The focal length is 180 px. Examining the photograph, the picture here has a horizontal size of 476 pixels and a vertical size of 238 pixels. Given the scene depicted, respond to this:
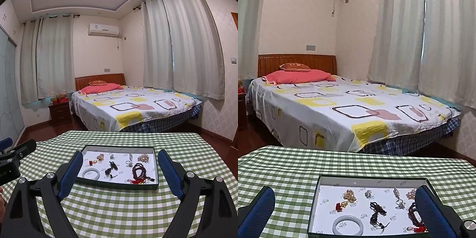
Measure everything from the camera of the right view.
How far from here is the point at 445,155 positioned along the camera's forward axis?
1.758m

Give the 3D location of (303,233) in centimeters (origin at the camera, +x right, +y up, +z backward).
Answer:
(-11.3, -24.5, -31.9)

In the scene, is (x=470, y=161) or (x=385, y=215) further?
(x=470, y=161)

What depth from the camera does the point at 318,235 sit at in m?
0.292

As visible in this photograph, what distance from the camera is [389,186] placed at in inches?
19.94

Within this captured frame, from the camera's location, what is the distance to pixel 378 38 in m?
2.237

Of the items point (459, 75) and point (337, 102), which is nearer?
point (337, 102)

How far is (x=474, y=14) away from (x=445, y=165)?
5.402ft

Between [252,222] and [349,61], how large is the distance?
297.1 cm

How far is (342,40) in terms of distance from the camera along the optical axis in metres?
2.914

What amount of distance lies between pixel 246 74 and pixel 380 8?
1982 mm

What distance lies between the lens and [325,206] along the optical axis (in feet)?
1.348

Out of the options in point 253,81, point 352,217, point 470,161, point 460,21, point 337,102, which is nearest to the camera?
point 352,217

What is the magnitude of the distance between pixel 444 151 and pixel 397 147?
3.701 feet

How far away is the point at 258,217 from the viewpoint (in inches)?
3.10

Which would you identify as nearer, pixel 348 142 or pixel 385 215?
pixel 385 215

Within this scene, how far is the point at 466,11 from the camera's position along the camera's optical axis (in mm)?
1365

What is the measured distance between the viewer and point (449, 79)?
165.7cm

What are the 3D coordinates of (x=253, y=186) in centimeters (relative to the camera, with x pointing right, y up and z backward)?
(-30.2, -19.0, -43.7)

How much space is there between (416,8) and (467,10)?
0.627 m

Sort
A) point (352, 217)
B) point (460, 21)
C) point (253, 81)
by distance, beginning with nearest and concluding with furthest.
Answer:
point (352, 217) < point (460, 21) < point (253, 81)

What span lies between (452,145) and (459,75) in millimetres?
765

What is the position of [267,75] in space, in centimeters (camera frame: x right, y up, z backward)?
(-119.9, 61.9, -217.3)
